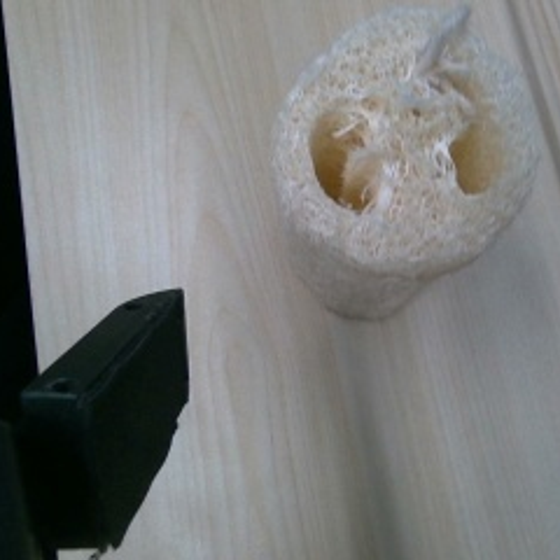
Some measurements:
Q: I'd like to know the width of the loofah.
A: That'd be about 2.4 inches.
